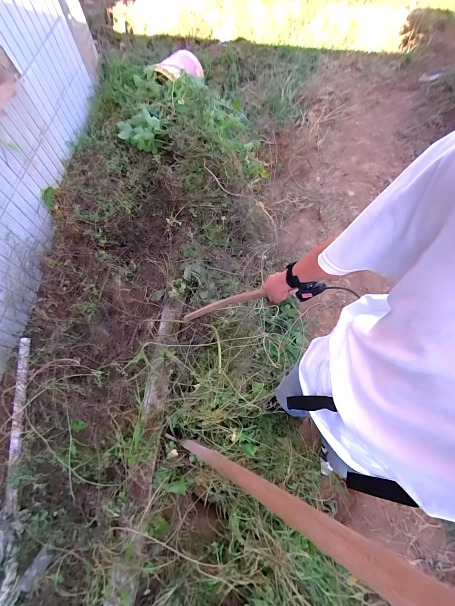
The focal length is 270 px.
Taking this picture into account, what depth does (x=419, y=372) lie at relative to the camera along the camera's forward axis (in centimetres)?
27.2

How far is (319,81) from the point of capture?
191.0 cm

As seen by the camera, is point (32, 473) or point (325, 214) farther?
point (325, 214)

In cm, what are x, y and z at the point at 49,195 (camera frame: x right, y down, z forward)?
(-98.9, -59.7, 148.1)

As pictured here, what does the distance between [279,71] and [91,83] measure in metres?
1.304

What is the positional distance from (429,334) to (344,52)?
2.730 m

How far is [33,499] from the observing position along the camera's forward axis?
113.4 centimetres

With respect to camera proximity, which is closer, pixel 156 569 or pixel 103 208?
pixel 156 569

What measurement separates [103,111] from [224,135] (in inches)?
38.27

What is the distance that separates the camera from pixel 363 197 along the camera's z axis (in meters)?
1.689

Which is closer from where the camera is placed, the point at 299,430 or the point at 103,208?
the point at 299,430

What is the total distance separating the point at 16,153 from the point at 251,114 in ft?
4.672

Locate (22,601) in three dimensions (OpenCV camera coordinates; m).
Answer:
(-0.799, 1.162, 1.036)

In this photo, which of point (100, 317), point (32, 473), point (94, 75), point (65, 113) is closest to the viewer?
point (32, 473)

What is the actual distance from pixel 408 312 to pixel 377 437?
0.665 feet

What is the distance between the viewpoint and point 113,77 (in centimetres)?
175.8

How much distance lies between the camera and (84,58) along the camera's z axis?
5.582 feet

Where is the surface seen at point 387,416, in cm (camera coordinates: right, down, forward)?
(21.0, 14.9, 34.9)

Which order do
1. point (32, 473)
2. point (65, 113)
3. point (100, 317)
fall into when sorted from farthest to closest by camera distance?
point (65, 113), point (100, 317), point (32, 473)

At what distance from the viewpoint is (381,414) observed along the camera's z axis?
35.9cm

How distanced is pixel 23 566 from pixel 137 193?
5.861 ft

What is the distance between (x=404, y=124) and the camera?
1.893m

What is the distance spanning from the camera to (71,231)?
149.1 cm
